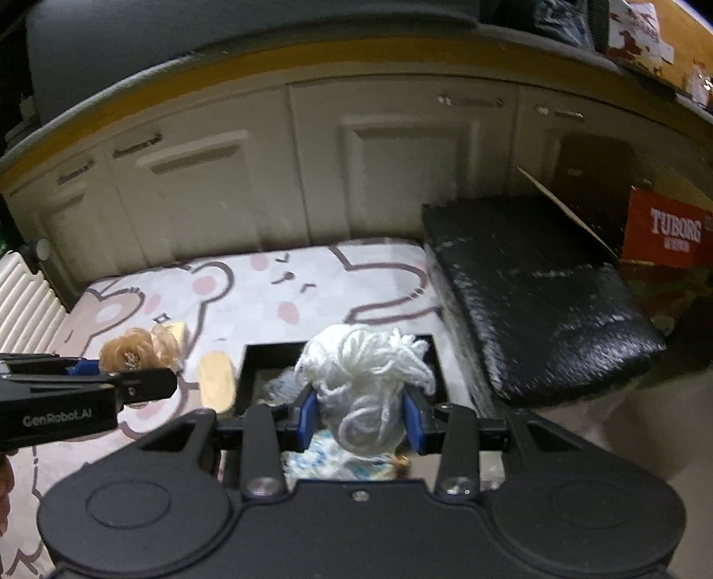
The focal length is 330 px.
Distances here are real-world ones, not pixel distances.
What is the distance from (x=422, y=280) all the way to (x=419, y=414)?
0.425 meters

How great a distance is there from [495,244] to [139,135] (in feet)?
1.880

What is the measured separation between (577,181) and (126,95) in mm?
846

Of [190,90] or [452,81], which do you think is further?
[452,81]

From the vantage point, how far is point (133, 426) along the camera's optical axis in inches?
13.42

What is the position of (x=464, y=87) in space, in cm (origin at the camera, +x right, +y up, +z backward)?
(16.4, 37.3, -42.5)

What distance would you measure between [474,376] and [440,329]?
118 mm

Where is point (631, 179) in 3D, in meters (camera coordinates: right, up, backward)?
(0.654, 0.339, -0.559)

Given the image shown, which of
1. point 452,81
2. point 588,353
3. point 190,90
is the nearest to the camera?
point 588,353

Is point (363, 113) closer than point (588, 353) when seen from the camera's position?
No

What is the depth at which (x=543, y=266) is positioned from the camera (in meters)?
0.395

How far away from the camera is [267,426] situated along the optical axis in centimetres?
8.3

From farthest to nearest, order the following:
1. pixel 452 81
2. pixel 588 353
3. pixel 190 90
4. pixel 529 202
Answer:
pixel 529 202 > pixel 452 81 > pixel 190 90 > pixel 588 353

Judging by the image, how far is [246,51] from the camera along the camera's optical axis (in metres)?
0.322

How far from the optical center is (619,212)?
60.9 cm

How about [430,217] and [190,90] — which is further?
[430,217]

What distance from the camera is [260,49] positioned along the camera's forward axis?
12.80 inches

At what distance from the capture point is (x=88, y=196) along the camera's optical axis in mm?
422

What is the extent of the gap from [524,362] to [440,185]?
14.72 inches

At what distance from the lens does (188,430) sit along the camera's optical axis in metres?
0.079

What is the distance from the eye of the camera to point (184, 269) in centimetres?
55.7

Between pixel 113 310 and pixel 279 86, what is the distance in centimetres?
48.4

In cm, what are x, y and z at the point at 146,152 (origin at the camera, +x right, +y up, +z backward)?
(-34.7, 27.0, -40.8)
